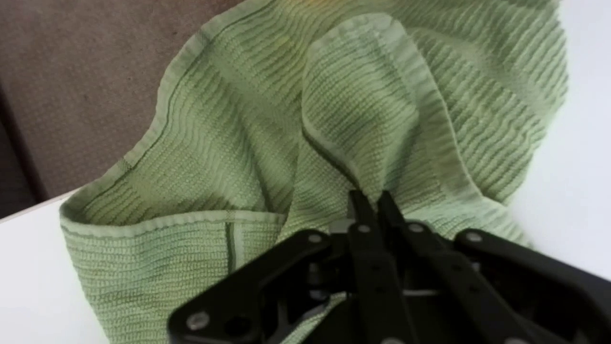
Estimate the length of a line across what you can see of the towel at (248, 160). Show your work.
Physical size: about 25.4 cm
Edge pixels: (60, 209), (568, 78)
Size in pixels = sqrt((568 - 60)^2 + (209 - 78)^2) = 525 px
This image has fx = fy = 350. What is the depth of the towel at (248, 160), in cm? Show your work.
Distance = focal length * physical size / size in pixels = 350 * 25.4 / 525 = 16.9 cm
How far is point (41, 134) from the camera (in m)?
1.06
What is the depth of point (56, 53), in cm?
103.7
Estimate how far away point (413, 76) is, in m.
0.16
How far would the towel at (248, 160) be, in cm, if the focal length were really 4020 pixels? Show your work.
Distance = focal length * physical size / size in pixels = 4020 * 25.4 / 525 = 194.5 cm
